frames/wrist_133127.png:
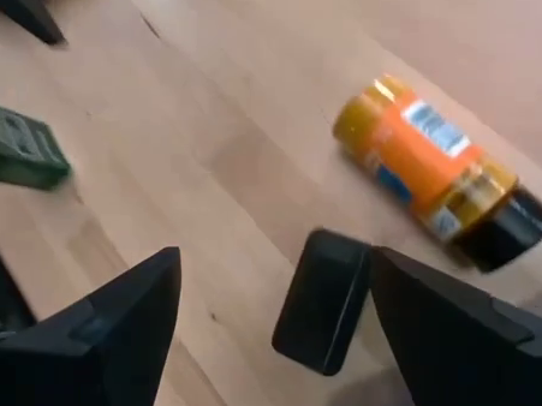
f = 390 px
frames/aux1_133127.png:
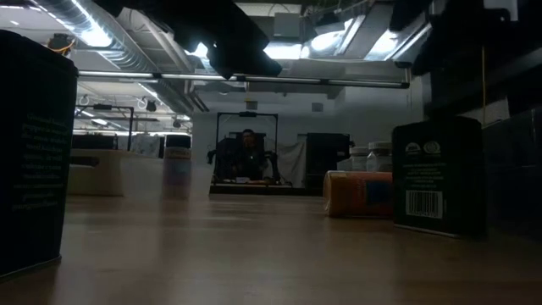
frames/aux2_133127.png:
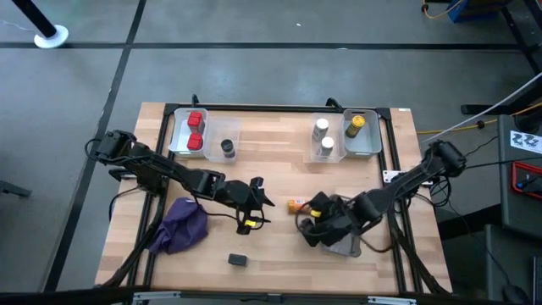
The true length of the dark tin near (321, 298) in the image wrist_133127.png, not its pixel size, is 0.059m.
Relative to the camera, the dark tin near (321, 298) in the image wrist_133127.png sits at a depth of 0.170m.
